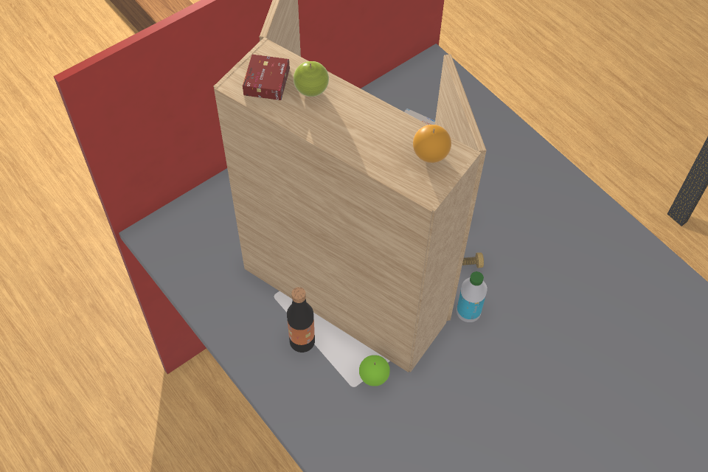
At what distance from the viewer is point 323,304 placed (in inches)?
86.07

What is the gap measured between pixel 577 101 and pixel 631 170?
378 mm

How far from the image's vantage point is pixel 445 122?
6.212 ft

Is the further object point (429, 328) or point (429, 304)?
point (429, 328)

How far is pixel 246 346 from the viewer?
7.243 ft

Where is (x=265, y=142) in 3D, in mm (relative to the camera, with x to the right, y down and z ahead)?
(-168, -178, 1793)

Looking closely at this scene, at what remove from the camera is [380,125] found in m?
1.718

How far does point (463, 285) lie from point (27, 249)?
72.21 inches

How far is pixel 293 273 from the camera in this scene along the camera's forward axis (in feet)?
7.083

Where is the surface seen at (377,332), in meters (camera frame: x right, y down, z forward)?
(0.052, 0.217, 2.118)

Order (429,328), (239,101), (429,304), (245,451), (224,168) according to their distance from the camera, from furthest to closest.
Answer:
(245,451)
(224,168)
(429,328)
(429,304)
(239,101)

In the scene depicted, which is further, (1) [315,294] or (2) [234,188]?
(1) [315,294]

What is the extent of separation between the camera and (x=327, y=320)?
2.243m

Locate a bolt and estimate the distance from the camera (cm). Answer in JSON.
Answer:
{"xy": [475, 260], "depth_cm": 231.1}

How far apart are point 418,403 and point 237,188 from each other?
63.5cm

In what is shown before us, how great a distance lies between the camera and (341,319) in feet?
7.175

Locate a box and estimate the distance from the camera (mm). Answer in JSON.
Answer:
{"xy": [266, 77], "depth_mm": 1741}

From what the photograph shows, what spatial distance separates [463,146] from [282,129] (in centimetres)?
33.0

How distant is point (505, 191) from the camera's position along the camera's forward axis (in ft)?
8.060
